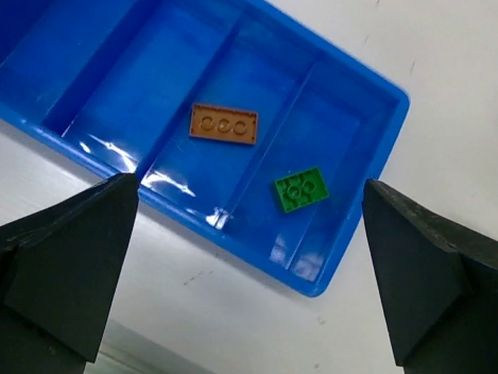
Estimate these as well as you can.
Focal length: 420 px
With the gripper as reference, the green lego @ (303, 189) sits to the right.
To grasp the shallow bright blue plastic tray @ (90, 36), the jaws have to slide left.
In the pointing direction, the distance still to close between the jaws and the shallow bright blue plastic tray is twenty-five centimetres.
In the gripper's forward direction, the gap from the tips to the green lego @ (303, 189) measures thirteen centimetres.
